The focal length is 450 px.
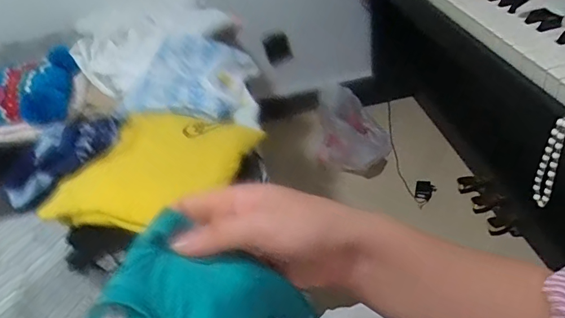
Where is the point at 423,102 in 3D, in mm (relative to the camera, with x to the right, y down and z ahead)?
(487, -196, 1537)

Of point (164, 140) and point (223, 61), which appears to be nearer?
point (164, 140)

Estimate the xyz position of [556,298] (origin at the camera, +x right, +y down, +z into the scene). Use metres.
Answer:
(0.216, 0.110, 0.342)

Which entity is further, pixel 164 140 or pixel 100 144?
pixel 100 144

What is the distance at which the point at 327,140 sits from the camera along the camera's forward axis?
1.48m

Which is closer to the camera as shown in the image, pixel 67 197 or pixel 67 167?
pixel 67 197

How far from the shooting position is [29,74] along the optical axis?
94.5 cm

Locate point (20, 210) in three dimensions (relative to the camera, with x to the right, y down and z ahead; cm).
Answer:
(-41.8, 8.3, 74.3)

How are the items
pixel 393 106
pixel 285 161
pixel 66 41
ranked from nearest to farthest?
pixel 66 41, pixel 393 106, pixel 285 161

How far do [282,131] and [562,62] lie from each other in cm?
140.7

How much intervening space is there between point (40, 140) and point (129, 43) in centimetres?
31.6

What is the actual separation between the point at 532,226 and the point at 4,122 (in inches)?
48.60

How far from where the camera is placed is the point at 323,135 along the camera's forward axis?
150.8cm

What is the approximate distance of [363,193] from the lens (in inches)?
56.10

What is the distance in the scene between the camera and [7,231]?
722 mm

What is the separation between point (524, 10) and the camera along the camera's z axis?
59.7 cm

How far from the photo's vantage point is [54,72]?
0.97m

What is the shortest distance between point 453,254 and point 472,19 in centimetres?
42.7

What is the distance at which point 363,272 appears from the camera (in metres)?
0.33

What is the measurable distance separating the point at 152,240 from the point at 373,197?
1.19 m

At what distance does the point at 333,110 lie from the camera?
4.554 feet

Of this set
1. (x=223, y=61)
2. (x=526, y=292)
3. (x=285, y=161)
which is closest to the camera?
(x=526, y=292)

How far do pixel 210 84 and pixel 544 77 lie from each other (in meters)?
0.57
